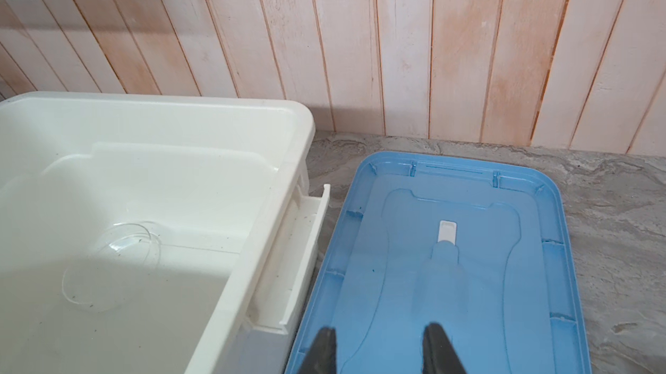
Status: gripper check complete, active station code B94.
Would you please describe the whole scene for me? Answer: A large white plastic bin stands on the left, with a clear round object inside it. To its right, a blue plastic lid or tray lies on a grey marbled surface. Behind them is a wall of pale pinkish wooden planks, and two dark tips show at the bottom edge.
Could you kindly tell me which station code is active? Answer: Station code B94.
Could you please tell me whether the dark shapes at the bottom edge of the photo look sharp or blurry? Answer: They look blurry.
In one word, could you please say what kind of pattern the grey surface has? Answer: Marbled
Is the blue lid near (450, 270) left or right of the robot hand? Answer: right
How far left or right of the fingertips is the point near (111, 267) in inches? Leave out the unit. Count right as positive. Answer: -11.7
